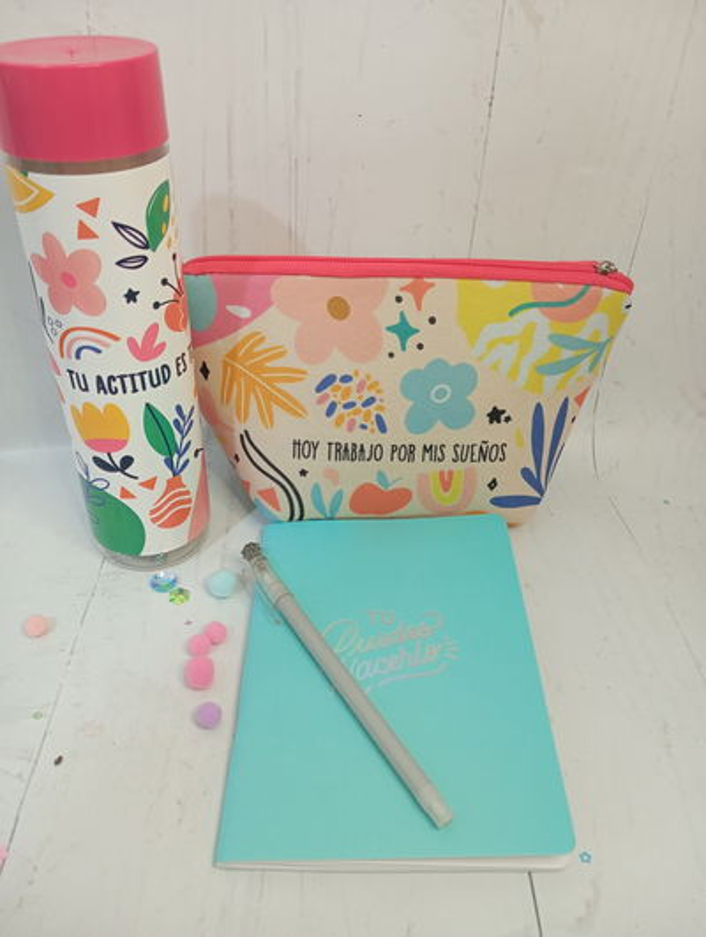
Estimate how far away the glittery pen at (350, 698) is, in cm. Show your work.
Opposite edges: (245, 546), (447, 825)
Physical span parallel to the image plane: about 14.2 cm
Span in the image = sqrt((447 - 245)^2 + (825 - 546)^2) = 344 px
Focal length: about 760 px
Distance from the camera = focal length * physical span / span in the image = 760 * 14.2 / 344 = 31.4 cm
